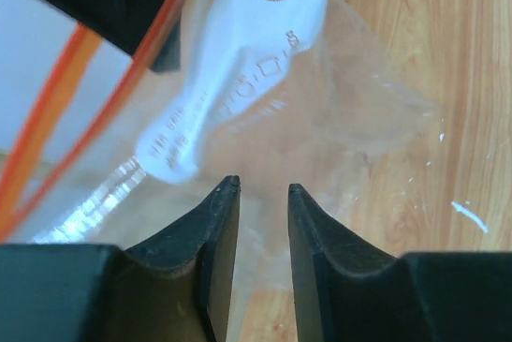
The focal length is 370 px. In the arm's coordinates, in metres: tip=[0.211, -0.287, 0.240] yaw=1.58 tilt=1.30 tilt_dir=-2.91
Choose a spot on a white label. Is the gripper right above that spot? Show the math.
White label: at (265, 17)
Where the gripper would land: (429, 235)
Offset right in the picture ≈ 0.007 m (as if seen from straight overhead; perspective puts the point's pixel left of the landing spot)
Offset up in the picture ≈ 0.075 m
Picture right, in the arm's axes = (cos(yaw), sin(yaw)) = (cos(1.58), sin(1.58)) = (-0.009, 1.000)
Picture up, in the arm's axes = (-sin(yaw), cos(yaw)) = (-1.000, -0.009)
Move = offset right × picture right + offset up × picture up = 0.007 × (-0.009, 1.000) + 0.075 × (-1.000, -0.009) = (-0.075, 0.006) m
New position = tip + move = (0.211, -0.287) + (-0.075, 0.006) = (0.136, -0.281) m
Distance to move = √((-0.075)² + 0.006²) = 0.075 m
Lined up (within 0.02 m)? 0.075 ≥ 0.02, so no
